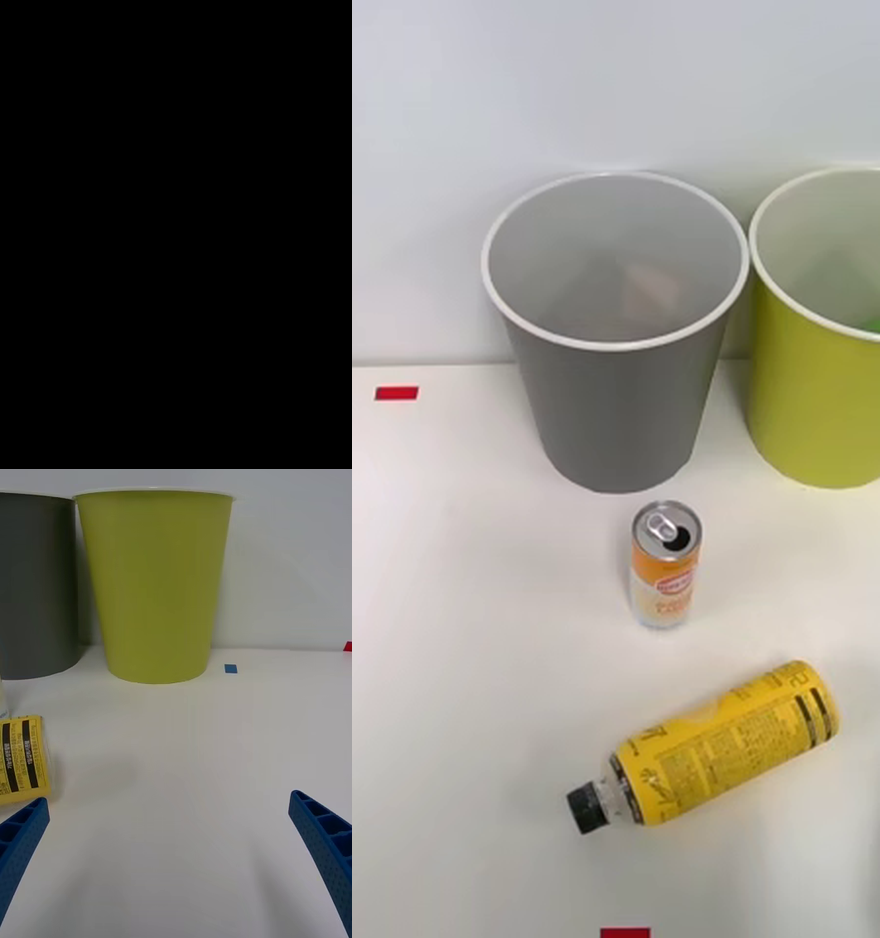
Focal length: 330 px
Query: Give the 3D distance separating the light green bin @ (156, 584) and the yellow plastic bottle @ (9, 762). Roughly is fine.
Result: About 26 cm.
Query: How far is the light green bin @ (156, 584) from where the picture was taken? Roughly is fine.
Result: The camera is 39 cm from the light green bin @ (156, 584).
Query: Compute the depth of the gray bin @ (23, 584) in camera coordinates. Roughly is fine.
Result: Estimated at 40 cm.
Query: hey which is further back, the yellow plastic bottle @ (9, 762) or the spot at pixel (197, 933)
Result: the yellow plastic bottle @ (9, 762)
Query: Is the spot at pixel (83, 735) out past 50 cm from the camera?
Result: nope
